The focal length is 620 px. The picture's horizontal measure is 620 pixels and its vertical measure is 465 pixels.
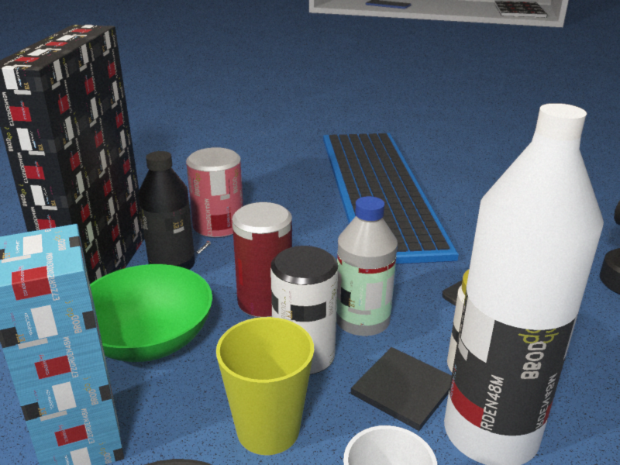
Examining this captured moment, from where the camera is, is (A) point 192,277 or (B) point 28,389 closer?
(B) point 28,389

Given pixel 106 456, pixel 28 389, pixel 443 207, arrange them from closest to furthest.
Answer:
pixel 28 389
pixel 106 456
pixel 443 207

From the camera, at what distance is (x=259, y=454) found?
1.821 feet

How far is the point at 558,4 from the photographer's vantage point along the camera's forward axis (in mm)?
2110

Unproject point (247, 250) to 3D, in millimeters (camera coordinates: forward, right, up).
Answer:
(675, -68, -20)

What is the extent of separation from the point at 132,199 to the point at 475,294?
1.639 feet

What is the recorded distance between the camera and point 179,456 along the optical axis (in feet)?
1.815

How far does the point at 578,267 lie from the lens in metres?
0.444

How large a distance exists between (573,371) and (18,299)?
1.757 feet

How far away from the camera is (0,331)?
1.460 feet

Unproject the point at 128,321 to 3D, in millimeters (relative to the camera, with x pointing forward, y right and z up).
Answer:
(708, -208, -101)

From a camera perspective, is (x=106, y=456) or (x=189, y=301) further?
(x=189, y=301)

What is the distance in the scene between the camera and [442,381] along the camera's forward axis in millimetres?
624

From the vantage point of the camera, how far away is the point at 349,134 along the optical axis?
1.176m

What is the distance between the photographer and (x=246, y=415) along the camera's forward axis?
525 millimetres

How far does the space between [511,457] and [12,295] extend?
42.7 centimetres

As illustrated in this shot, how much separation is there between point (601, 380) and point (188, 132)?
872mm
